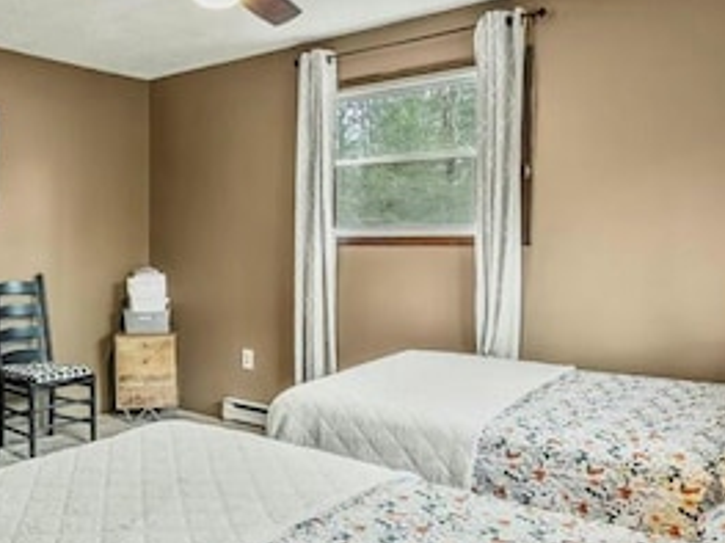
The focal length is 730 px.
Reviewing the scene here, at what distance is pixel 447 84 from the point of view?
415 cm

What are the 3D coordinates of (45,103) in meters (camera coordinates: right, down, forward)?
(-2.06, -1.10, 4.34)

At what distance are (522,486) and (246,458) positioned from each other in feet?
3.17

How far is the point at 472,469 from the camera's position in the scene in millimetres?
2565

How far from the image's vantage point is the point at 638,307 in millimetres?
3715

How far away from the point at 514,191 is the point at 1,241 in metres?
2.90

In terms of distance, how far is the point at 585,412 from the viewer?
2881 millimetres

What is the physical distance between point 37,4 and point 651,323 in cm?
324

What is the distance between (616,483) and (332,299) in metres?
2.20

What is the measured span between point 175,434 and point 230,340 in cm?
275

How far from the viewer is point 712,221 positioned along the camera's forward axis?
356cm

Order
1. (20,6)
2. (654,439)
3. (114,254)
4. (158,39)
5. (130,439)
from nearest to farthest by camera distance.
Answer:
(130,439) < (654,439) < (20,6) < (158,39) < (114,254)

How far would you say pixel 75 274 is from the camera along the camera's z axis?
4589mm

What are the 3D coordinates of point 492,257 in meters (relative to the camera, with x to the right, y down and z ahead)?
(0.57, -0.08, 3.89)

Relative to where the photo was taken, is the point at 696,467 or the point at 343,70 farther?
the point at 343,70

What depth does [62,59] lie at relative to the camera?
4388mm

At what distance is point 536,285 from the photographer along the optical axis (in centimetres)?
390

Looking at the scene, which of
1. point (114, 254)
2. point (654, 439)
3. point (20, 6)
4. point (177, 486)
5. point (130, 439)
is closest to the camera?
point (177, 486)

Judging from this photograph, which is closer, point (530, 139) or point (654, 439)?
point (654, 439)

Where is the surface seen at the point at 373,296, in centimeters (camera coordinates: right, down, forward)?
(1, 14, 436)

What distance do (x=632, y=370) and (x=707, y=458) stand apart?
51.7 inches

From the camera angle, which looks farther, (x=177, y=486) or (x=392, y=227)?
(x=392, y=227)

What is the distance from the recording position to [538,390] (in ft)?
10.4
